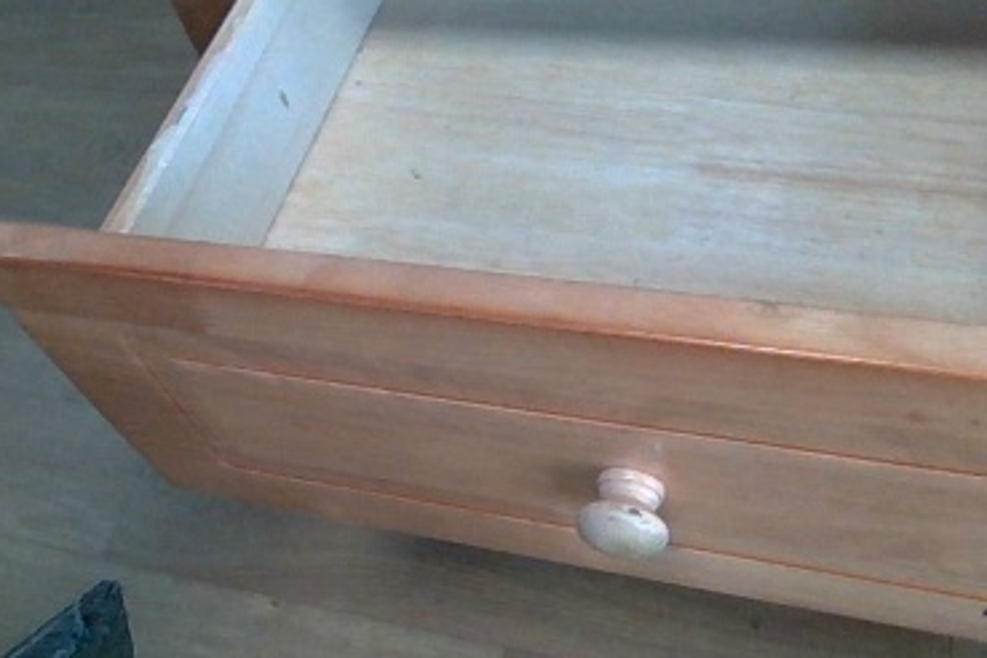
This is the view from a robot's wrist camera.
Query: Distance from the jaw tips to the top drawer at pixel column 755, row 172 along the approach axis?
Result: approx. 11.7 in
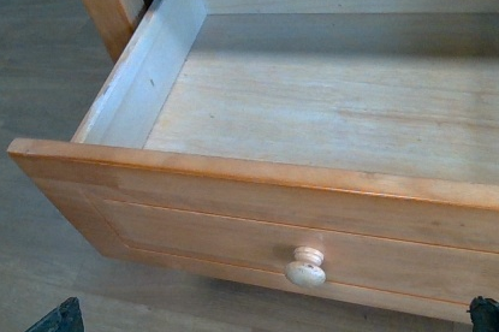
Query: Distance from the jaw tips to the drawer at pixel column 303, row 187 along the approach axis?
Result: approx. 5.1 in
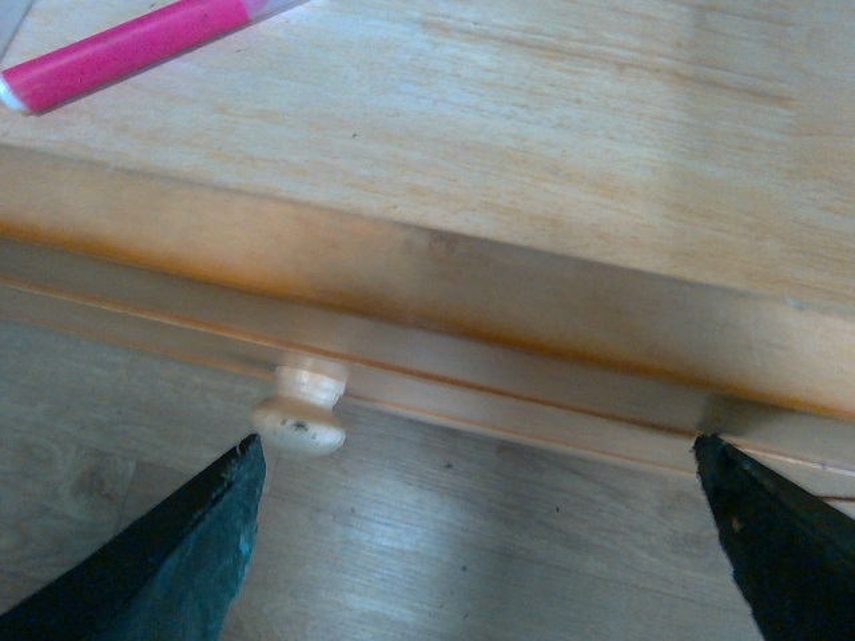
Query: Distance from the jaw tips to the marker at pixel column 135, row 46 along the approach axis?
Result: approx. 5.5 in
